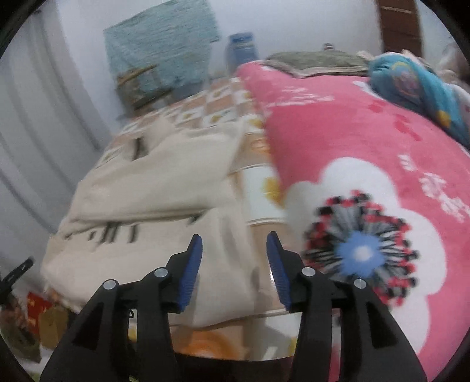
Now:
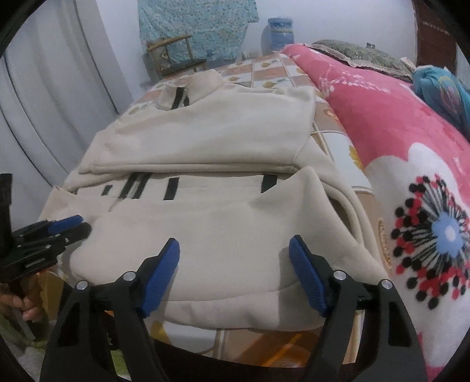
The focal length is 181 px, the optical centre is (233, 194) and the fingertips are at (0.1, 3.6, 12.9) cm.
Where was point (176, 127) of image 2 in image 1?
[135, 178]
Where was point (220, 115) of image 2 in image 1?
[164, 165]
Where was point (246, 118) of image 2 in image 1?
[181, 166]
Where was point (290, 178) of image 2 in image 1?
[200, 220]
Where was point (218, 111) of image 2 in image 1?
[164, 161]
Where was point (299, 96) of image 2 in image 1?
[229, 133]
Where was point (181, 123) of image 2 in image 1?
[138, 174]
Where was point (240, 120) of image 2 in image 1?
[177, 169]
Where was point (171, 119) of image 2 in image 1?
[131, 170]
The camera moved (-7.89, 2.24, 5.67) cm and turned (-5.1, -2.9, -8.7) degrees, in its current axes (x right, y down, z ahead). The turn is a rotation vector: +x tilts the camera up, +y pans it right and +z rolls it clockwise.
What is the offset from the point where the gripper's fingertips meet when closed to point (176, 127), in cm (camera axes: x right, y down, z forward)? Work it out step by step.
In image 1: (135, 178)
Lens distortion: too large to triangulate
Estimated depth ~ 27.4 cm
Right of the camera ~ -9.3 cm
Down from the camera ~ -11.0 cm
Offset = (right, down, depth) - fingertips = (-9.3, -11.0, 27.4) - (0.1, 3.6, 12.9) = (-9.4, -14.6, 14.5) cm
Would closing now pinch that exact spot? no
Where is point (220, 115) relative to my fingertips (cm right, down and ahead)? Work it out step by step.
In image 1: (164, 165)
Lens distortion: too large to triangulate
Estimated depth ~ 25.9 cm
Right of the camera ~ -2.0 cm
Down from the camera ~ -12.1 cm
Offset = (right, down, depth) - fingertips = (-2.0, -12.1, 25.9) - (0.1, 3.6, 12.9) = (-2.1, -15.7, 13.0) cm
Would closing now pinch that exact spot? no
